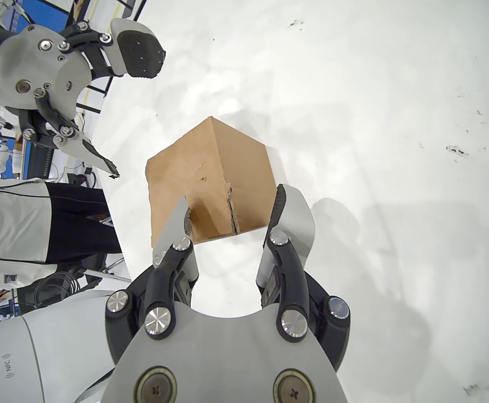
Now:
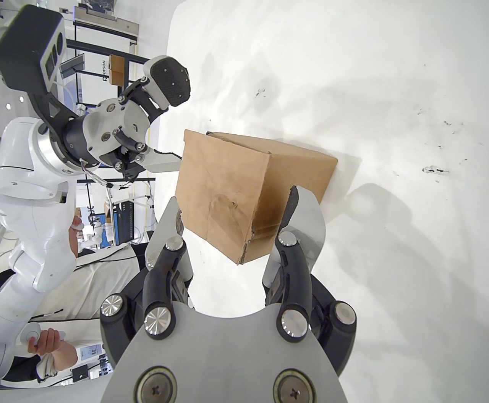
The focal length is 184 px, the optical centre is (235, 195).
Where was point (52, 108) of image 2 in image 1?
out of view
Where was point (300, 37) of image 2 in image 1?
out of view
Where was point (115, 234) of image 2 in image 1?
[24, 167]
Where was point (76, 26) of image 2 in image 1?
out of view
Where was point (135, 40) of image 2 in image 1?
out of view
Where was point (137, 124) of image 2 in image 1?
moved
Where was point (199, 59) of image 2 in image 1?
out of view
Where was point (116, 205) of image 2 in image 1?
hidden
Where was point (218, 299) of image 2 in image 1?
hidden
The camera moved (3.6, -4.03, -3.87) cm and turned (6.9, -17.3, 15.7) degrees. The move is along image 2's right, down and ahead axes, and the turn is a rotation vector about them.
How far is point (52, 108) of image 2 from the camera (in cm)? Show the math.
In image 1: out of view, so can't triangulate
Depth ≈ 19.3 cm
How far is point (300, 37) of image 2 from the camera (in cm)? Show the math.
In image 1: out of view, so can't triangulate
Depth ≈ 15.8 cm
